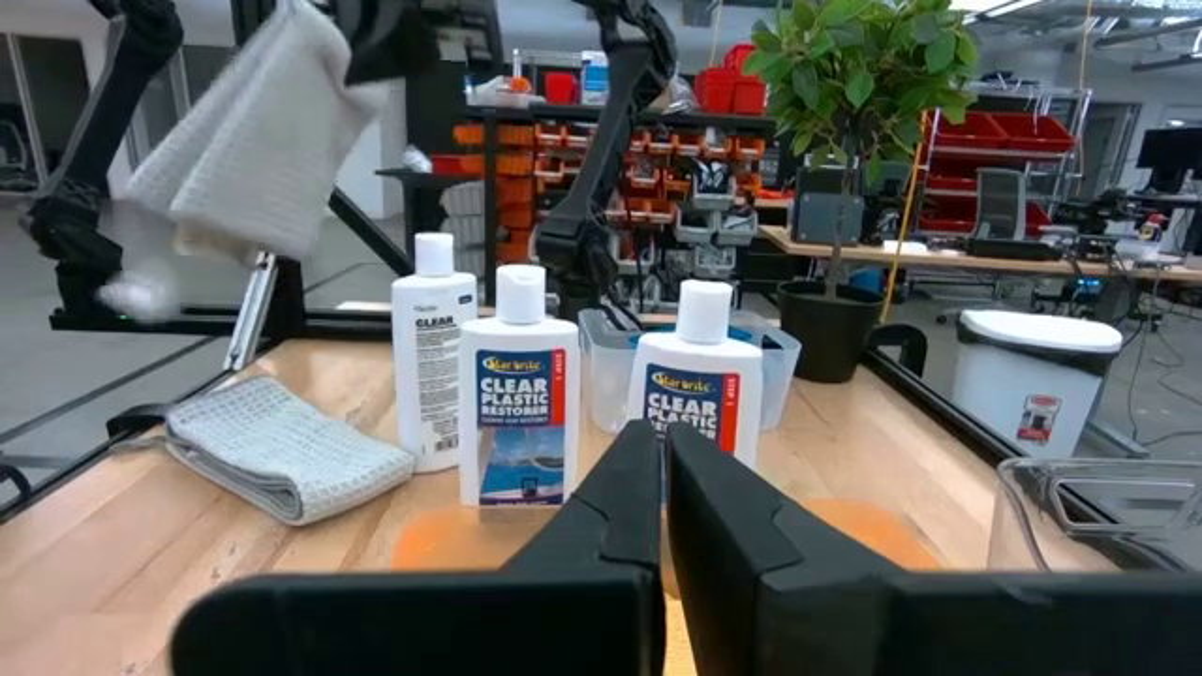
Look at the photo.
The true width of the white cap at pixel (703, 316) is 2.5 cm.
